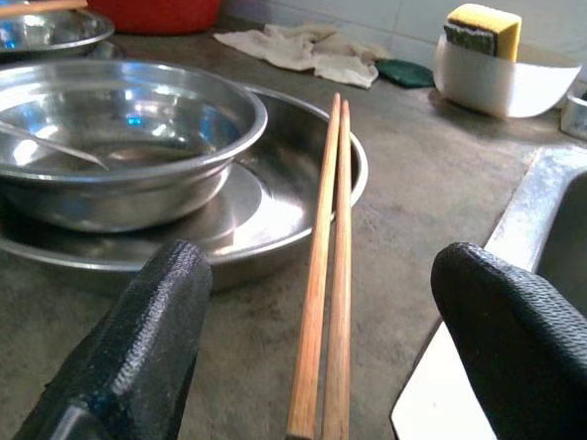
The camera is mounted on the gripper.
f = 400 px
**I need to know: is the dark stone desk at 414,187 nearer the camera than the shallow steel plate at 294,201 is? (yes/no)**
no

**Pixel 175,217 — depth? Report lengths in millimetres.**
177 mm

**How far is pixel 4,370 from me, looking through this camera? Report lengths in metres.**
0.122 m

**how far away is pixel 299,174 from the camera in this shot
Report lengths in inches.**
9.2 in

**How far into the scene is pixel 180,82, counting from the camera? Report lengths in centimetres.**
23.2 cm

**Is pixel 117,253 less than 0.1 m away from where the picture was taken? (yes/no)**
no

